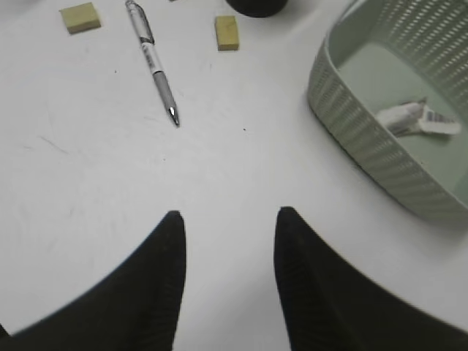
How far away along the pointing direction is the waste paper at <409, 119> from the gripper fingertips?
Approximately 9.0 in

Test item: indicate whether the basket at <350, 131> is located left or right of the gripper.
Right

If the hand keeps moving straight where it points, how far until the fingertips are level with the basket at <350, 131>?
Approximately 7.7 in

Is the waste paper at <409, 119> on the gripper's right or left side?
Right

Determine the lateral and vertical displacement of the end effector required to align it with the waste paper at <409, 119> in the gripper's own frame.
Right 6.9 in and down 1.3 in

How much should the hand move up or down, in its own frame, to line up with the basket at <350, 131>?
Down 1.3 in

